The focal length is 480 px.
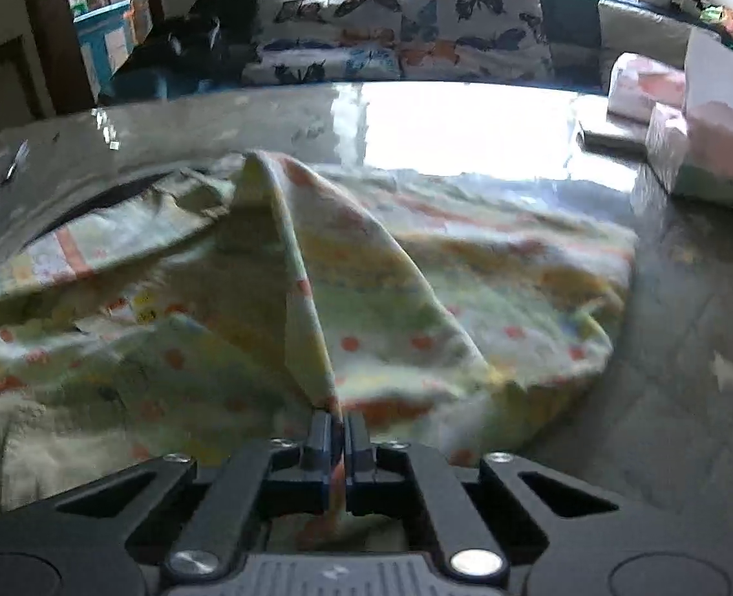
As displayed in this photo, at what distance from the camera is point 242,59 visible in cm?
168.6

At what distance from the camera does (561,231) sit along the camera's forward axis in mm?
294

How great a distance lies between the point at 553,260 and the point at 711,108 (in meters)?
0.272

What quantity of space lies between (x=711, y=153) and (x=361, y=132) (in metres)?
0.327

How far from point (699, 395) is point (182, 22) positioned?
176.4 centimetres

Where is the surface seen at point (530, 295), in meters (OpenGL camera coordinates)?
(0.082, 0.002, -0.232)

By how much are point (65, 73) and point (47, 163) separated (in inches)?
96.43

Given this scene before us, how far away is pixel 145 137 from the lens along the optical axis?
490mm

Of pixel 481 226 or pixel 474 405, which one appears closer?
pixel 474 405

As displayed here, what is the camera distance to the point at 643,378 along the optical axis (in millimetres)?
214

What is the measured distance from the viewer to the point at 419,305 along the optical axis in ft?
0.669

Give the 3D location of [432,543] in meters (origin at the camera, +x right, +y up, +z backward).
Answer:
(0.010, -0.036, -0.064)

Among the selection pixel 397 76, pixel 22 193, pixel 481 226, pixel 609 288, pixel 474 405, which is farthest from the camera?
pixel 397 76

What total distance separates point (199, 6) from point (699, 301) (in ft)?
6.746

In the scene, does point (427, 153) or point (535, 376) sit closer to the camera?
point (535, 376)

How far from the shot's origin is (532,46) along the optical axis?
5.292 feet

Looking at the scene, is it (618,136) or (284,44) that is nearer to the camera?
(618,136)

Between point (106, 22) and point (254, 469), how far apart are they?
12.538 ft

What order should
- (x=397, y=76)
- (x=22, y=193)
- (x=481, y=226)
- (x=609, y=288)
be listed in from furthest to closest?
(x=397, y=76) > (x=22, y=193) > (x=481, y=226) > (x=609, y=288)

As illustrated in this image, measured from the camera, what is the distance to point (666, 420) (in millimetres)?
193

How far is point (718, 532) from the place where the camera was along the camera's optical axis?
143mm

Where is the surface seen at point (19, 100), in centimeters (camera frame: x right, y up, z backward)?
(-202.5, 119.1, -211.0)

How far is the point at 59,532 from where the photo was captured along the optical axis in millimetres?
54
